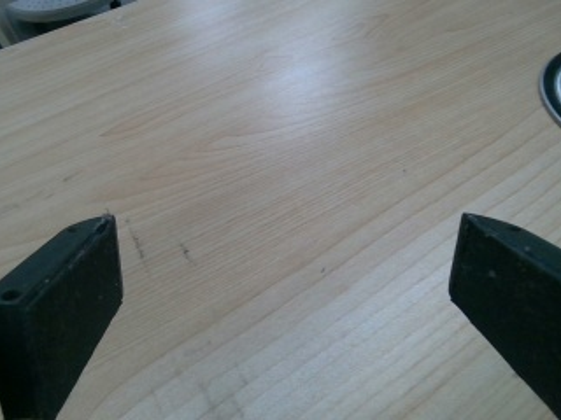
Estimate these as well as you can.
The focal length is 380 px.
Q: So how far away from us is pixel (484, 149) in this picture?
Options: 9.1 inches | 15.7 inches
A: 9.1 inches
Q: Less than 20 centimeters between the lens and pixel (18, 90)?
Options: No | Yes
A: No
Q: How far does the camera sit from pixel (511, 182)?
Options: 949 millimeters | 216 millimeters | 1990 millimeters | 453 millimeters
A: 216 millimeters
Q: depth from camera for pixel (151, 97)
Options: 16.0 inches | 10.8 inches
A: 10.8 inches
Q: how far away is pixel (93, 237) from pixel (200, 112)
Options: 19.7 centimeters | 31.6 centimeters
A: 19.7 centimeters
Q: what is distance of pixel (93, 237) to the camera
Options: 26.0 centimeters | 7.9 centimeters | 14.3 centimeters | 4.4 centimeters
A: 7.9 centimeters
